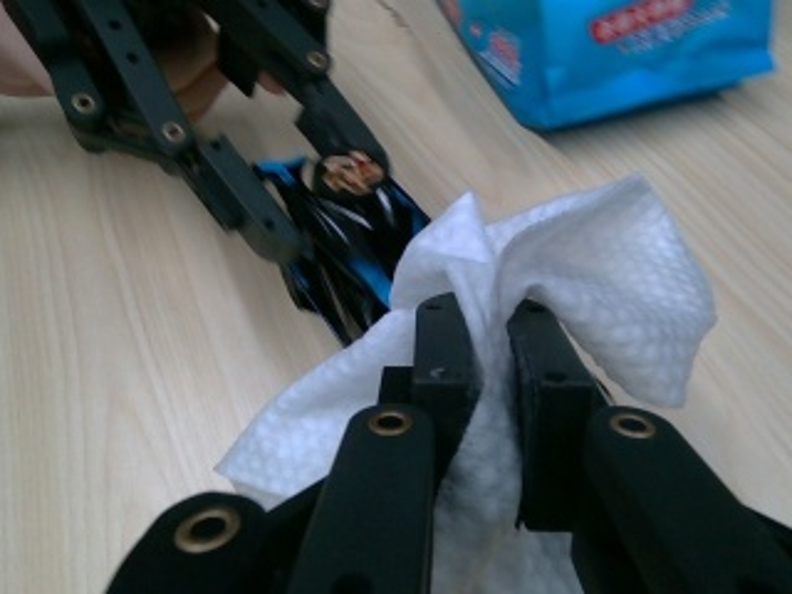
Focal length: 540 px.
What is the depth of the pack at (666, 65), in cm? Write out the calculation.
Actual size ≈ 13.3 cm
Edge pixels: (478, 65), (770, 65)
Size in pixels = 770 − 478 = 292 px
Distance = focal length × actual size / size in pixels = 540 × 13.3 / 292 = 24.6 cm
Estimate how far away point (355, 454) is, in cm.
6.3
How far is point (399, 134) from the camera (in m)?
0.26
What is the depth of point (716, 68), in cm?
24.0
